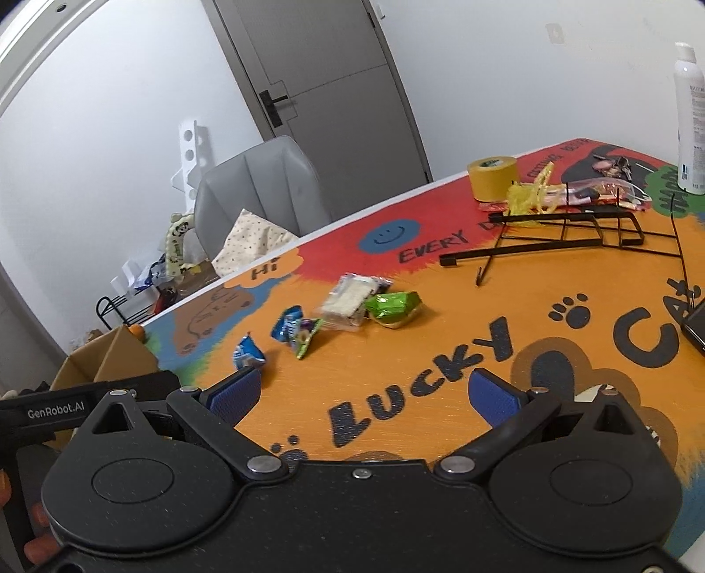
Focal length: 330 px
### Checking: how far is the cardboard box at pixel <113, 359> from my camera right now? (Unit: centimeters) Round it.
30 cm

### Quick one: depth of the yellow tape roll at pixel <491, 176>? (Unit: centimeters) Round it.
44 cm

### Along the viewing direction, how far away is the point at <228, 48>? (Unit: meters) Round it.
1.38 m

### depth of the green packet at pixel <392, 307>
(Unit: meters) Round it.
0.31 m

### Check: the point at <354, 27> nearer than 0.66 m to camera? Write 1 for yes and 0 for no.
0

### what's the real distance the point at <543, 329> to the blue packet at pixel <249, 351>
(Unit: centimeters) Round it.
29 cm

